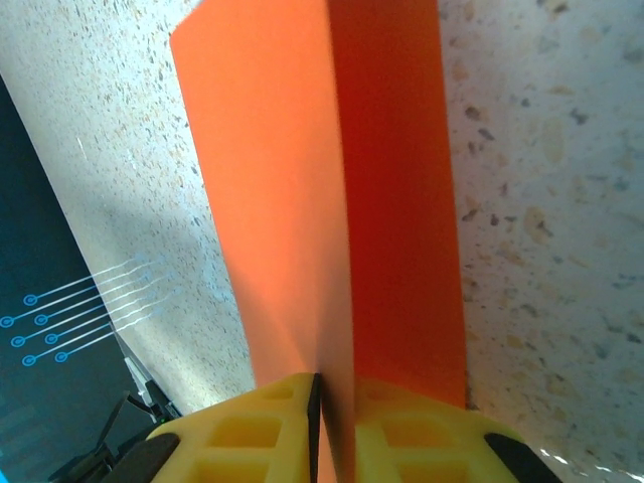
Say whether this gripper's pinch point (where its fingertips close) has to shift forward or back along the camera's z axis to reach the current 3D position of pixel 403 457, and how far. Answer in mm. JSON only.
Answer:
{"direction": "back", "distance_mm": 37}

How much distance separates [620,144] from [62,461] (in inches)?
35.43

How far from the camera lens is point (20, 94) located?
444mm

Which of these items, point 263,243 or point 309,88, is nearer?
point 309,88

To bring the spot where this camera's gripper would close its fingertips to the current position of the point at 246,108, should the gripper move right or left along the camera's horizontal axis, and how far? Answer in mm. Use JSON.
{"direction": "left", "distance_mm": 21}

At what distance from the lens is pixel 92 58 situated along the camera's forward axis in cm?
19.5

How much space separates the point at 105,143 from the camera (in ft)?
0.783

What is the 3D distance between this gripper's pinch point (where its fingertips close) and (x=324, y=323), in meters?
0.016

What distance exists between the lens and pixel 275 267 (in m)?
0.116

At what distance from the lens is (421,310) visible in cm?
7.8

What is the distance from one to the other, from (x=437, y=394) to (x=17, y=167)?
2.268ft

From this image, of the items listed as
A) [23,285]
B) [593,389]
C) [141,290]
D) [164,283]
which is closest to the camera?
[593,389]

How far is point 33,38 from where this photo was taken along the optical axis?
279mm

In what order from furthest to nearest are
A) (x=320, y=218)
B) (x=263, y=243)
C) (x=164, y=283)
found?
(x=164, y=283)
(x=263, y=243)
(x=320, y=218)

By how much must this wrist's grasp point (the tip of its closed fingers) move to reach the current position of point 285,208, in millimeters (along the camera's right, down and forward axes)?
(-11, -44, 6)

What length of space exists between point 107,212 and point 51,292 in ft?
1.368

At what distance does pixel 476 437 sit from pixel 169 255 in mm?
200

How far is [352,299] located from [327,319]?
0.58 inches

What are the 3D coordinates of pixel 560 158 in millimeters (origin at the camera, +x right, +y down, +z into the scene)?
(33, -12, 54)

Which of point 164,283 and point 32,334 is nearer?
point 164,283

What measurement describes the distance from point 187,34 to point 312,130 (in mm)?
65

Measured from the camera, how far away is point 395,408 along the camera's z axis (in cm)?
7.1

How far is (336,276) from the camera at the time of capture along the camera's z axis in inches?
3.25

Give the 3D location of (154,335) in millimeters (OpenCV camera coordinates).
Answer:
(-161, 86, 374)

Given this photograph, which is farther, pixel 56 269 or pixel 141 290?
pixel 56 269

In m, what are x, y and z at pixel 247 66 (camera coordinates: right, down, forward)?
(-0.018, -0.042, 0.092)

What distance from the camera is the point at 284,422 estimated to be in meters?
0.066
